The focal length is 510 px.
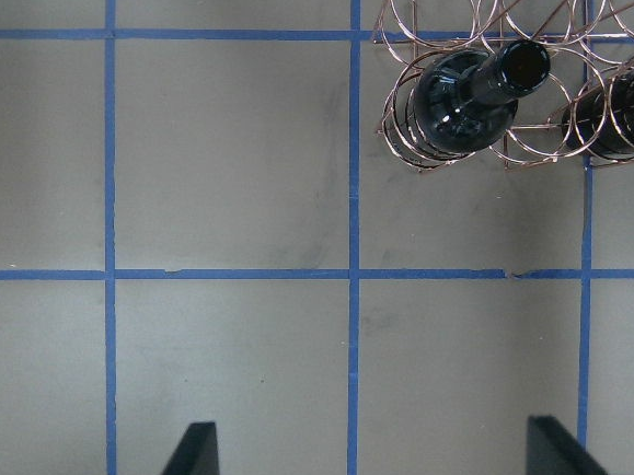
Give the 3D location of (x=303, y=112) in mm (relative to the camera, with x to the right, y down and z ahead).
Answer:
(-13, -124, 503)

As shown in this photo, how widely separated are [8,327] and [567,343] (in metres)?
0.56

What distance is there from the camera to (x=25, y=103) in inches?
19.90

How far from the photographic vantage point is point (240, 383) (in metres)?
0.51

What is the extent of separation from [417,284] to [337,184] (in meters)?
0.13

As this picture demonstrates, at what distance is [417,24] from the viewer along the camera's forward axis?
1.634 ft

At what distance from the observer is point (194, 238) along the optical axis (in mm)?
508

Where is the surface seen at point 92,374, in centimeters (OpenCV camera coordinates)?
(-22.5, 13.8, 51.4)

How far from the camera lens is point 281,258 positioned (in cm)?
50.8

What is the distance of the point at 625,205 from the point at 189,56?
0.46 meters

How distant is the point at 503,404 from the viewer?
51.0 centimetres

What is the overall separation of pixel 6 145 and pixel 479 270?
19.14 inches

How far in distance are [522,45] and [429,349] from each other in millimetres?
334

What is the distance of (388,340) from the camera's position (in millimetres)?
510

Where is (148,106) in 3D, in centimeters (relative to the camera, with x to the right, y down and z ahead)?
(-16.6, -12.9, 50.4)

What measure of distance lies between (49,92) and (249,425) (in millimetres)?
385

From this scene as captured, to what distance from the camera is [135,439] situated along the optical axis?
1.692 feet

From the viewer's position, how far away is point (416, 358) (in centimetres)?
51.0
